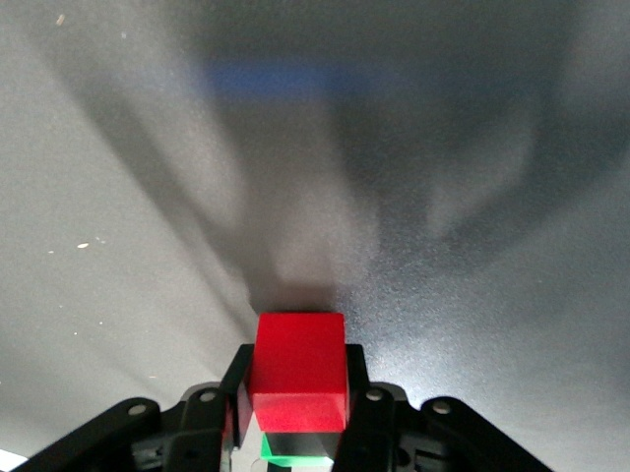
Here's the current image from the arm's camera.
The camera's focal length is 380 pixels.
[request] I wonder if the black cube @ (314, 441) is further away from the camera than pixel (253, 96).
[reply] Yes.
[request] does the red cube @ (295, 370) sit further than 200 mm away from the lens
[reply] No.
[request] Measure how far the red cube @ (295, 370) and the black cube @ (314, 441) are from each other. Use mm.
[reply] 44 mm.
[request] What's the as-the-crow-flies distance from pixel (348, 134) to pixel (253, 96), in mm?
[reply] 26 mm.
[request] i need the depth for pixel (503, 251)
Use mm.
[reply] 126 mm.
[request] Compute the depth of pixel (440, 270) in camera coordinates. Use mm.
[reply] 135 mm.
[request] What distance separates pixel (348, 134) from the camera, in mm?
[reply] 98 mm.
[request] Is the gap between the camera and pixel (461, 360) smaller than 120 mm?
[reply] No.
